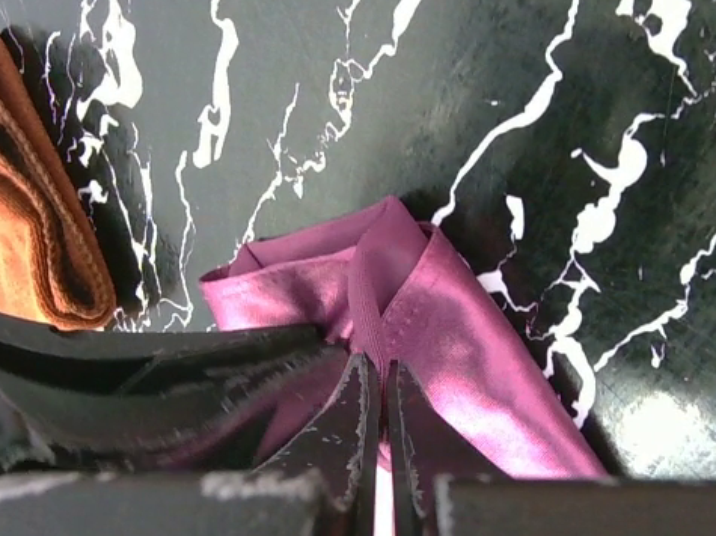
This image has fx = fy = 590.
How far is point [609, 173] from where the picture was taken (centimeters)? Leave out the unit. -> 13.2
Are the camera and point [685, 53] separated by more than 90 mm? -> yes
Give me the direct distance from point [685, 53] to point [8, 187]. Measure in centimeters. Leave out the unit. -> 25.3
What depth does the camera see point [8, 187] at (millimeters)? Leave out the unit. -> 255
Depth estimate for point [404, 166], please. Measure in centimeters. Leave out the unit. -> 16.4
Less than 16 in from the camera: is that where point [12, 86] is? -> yes
